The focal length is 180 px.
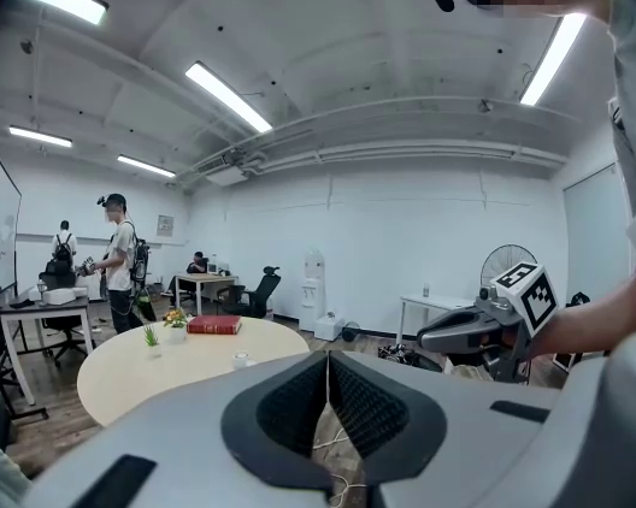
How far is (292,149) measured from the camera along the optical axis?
309.6 cm

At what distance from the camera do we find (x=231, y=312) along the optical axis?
2.267 meters

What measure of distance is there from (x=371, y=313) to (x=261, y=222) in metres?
2.718

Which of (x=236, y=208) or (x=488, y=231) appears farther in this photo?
(x=236, y=208)

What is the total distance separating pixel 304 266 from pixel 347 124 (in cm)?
244.4

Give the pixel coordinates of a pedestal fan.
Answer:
[506,263]

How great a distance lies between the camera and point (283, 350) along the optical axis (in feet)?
2.486

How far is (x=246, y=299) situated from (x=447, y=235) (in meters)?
3.724

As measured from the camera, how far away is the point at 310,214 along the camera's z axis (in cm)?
321.3

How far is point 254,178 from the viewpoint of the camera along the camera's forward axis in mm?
3839

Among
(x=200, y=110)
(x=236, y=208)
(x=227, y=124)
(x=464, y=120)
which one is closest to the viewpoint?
(x=464, y=120)

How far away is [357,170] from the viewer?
9.670 ft

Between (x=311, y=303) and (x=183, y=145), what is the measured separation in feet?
13.693

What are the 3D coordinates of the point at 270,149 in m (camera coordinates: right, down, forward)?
(-0.936, -2.036, 3.242)

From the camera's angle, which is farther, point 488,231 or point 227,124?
point 227,124

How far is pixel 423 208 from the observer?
2477 mm

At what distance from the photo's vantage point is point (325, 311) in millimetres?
2992

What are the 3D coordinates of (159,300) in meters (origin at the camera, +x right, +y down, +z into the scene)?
(-3.949, 1.116, 3.649)
